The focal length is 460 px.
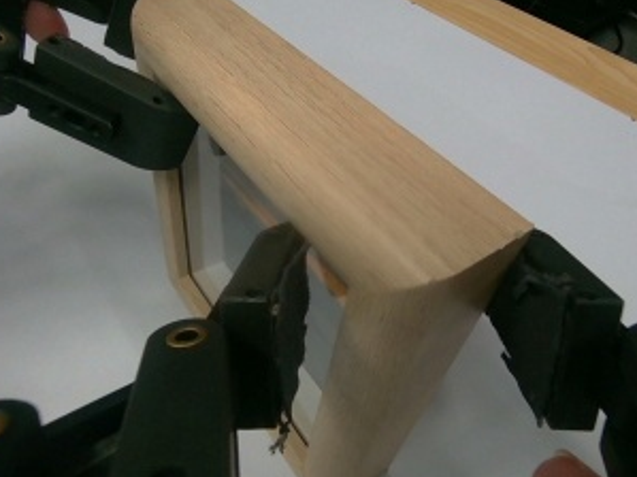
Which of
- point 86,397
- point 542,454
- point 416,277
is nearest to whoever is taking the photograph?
point 416,277

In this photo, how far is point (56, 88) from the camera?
0.400ft

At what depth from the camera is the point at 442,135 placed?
27.5 cm

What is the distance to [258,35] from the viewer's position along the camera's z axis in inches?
4.66

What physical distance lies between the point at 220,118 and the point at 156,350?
1.86 inches

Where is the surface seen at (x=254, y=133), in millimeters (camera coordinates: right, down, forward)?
(-11, -19, 86)

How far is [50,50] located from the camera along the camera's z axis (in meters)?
0.12

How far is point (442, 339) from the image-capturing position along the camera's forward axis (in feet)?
0.28

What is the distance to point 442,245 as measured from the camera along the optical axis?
7.0 cm

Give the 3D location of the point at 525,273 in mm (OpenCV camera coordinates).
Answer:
(36, 6, 77)

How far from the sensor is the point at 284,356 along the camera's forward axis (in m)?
0.07

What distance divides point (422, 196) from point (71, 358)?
18.2 centimetres

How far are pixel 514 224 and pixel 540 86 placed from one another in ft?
0.89

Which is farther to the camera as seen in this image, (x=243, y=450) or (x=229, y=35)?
(x=243, y=450)

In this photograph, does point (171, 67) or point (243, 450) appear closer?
point (171, 67)

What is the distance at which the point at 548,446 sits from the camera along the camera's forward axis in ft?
0.54

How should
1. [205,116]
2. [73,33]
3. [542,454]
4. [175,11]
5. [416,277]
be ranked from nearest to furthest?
[416,277] < [205,116] < [175,11] < [542,454] < [73,33]

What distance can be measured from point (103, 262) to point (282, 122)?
0.582 feet

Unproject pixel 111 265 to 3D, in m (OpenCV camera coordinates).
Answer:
(-0.099, 0.013, 0.231)

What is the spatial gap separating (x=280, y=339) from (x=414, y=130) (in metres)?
0.23

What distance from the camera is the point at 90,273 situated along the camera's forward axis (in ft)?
0.75

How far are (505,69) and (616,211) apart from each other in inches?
5.40

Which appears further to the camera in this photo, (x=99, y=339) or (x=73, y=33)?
(x=73, y=33)
